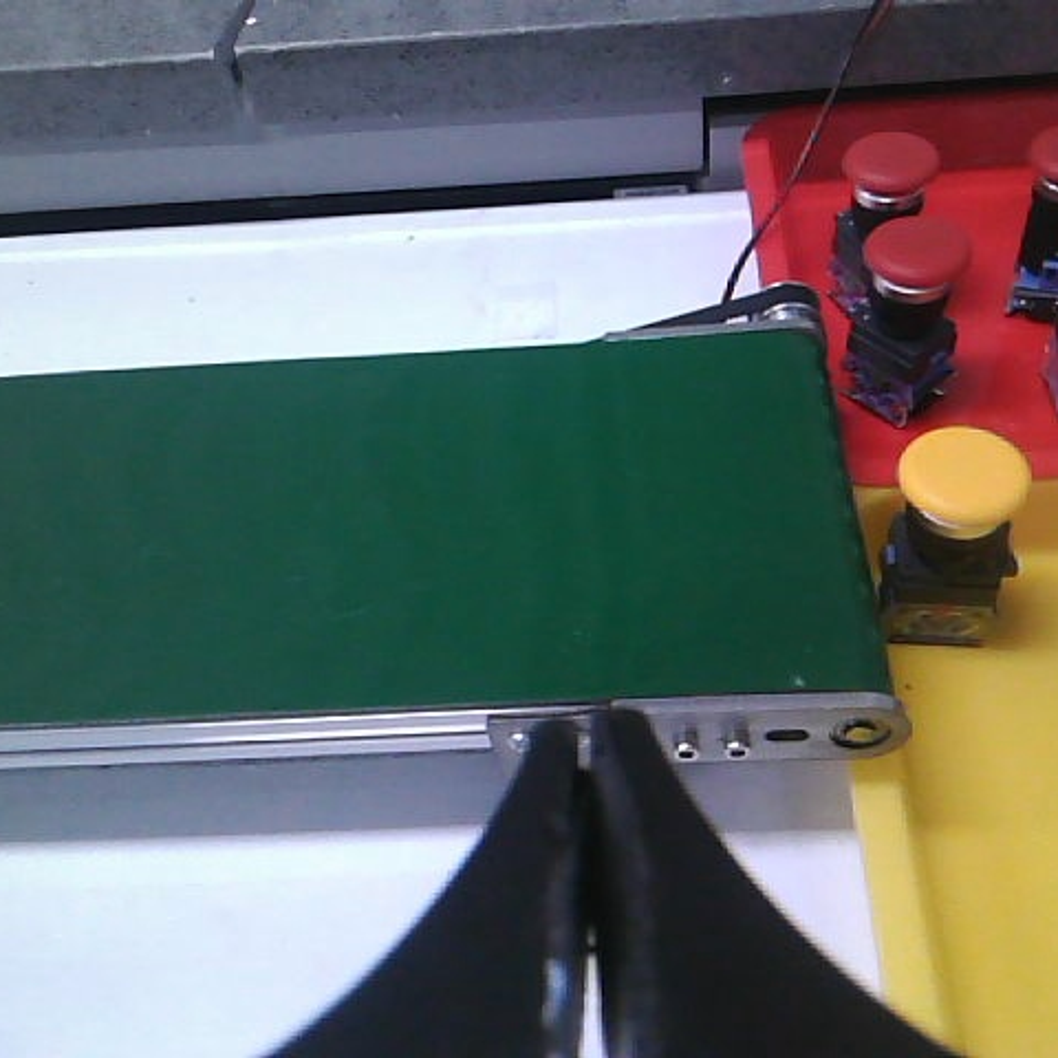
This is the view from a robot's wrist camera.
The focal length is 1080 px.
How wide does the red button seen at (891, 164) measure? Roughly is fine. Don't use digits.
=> thirty-six millimetres
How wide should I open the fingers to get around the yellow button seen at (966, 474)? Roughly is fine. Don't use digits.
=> thirty-five millimetres
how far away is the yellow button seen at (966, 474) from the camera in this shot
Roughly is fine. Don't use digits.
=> three hundred twenty-three millimetres
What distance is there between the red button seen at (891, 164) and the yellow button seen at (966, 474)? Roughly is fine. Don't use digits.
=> one hundred sixty-six millimetres
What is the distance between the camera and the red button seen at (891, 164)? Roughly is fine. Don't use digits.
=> four hundred thirty-one millimetres
